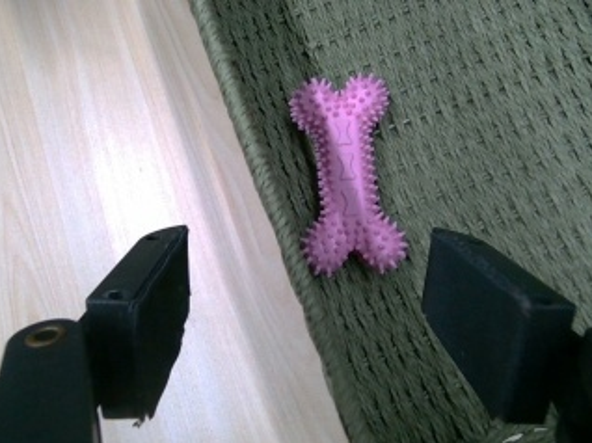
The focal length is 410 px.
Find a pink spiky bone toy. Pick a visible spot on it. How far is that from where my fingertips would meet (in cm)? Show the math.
Where the fingertips would meet: at (299, 246), depth: about 11.2 cm
Pink spiky bone toy: at (349, 177), depth: about 22.7 cm
Forward = object depth - fingertip depth = 22.7 - 11.2 = 11.5 cm
Right of the fingertips: about 3.7 cm
Down from the fingertips: about -3.2 cm
Total distance = sqrt(forward^2 + right^2 + down^2) = sqrt(11.5^2 + 3.7^2 + (-3.2)^2) = 12.5 cm
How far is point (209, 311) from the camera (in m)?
0.256
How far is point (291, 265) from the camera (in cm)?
13.5
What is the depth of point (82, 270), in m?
0.272
